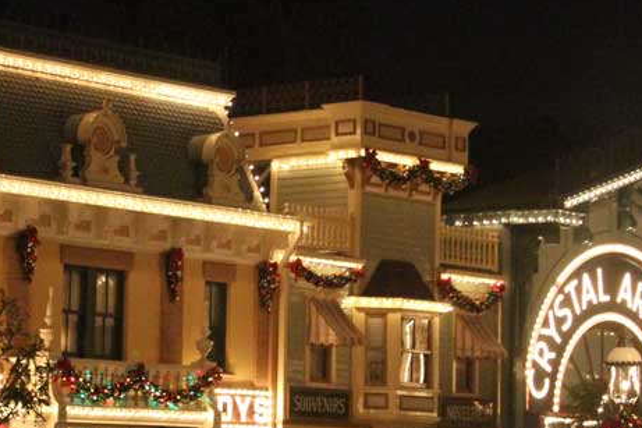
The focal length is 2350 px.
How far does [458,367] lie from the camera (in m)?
49.7

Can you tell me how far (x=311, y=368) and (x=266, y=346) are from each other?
4.44 feet

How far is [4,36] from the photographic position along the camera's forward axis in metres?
40.6

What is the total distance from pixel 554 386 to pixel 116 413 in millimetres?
13861

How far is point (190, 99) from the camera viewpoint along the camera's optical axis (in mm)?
43827

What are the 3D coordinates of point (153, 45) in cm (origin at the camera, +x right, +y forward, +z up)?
(-326, 4581, 329)

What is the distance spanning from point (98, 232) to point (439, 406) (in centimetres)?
1037

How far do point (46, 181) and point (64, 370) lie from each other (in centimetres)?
323

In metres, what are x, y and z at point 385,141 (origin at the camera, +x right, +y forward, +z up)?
(1.27, 46.72, 1.44)

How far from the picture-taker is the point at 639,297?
5438cm

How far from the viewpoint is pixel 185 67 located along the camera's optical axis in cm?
4405

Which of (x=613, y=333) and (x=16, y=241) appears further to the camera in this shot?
(x=613, y=333)

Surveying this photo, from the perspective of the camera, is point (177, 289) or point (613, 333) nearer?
point (177, 289)

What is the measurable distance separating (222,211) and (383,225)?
5.22m

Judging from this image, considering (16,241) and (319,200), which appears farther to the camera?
(319,200)

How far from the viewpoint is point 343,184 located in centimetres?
4680

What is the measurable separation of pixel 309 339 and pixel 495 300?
6.01 meters

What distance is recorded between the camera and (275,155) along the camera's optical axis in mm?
47889

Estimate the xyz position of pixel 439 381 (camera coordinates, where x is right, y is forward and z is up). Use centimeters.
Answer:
(246, 4870, -347)

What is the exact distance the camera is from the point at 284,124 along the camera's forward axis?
156 ft

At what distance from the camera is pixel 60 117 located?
1621 inches
